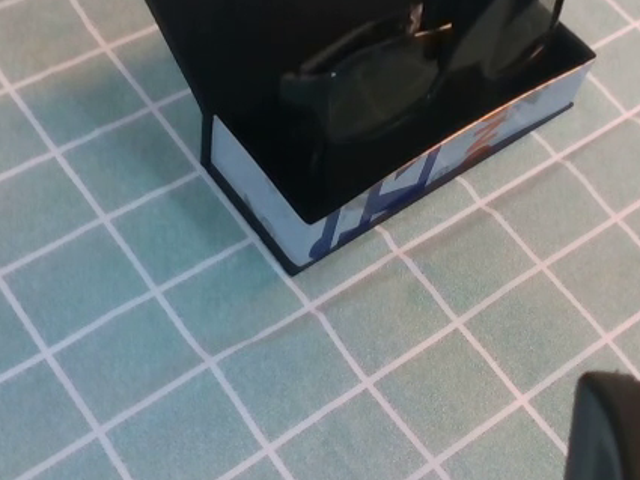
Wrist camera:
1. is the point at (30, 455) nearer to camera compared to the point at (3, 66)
Yes
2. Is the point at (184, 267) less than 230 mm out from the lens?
No
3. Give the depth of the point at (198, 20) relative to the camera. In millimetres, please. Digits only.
337
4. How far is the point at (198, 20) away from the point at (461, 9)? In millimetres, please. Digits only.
96
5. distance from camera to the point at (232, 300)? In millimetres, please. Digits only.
345
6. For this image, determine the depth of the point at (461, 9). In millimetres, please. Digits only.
325
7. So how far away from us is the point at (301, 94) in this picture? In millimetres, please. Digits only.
344
